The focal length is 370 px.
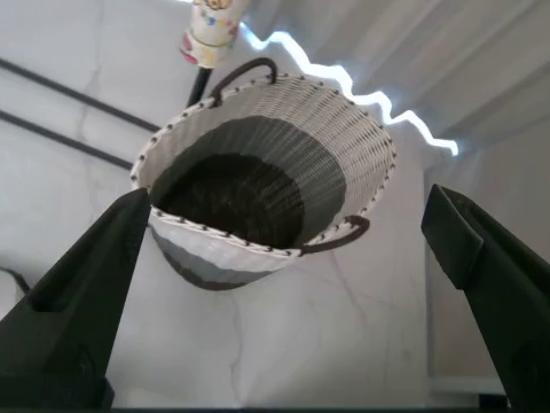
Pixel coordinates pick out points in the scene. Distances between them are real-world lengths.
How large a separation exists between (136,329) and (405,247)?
0.87 metres

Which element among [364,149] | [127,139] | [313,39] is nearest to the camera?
[364,149]

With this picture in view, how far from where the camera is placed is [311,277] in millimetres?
1078

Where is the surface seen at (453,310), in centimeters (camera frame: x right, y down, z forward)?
(53.6, 31.3, 114.1)

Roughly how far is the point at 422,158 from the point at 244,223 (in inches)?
31.36

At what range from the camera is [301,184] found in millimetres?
982

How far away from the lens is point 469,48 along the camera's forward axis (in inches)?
45.46

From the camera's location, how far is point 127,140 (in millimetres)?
1006

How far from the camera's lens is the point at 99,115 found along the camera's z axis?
1.00m

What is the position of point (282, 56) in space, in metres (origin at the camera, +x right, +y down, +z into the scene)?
(0.025, -0.538, 1.337)

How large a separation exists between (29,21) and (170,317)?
90.9cm

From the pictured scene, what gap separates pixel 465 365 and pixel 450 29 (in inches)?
38.34

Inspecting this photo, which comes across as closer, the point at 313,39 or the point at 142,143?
the point at 142,143

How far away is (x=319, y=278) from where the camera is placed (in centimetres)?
108.8

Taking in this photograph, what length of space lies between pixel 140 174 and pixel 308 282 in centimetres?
66.2

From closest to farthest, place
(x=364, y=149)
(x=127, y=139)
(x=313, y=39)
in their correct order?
(x=364, y=149), (x=127, y=139), (x=313, y=39)

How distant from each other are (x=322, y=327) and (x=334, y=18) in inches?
37.26

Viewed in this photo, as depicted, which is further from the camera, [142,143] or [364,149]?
[142,143]

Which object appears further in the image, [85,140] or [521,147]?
[521,147]

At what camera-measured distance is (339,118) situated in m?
0.80

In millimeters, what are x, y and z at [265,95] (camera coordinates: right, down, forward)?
(-20, -217, 729)

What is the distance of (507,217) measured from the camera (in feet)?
3.70

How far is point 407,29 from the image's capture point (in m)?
1.16
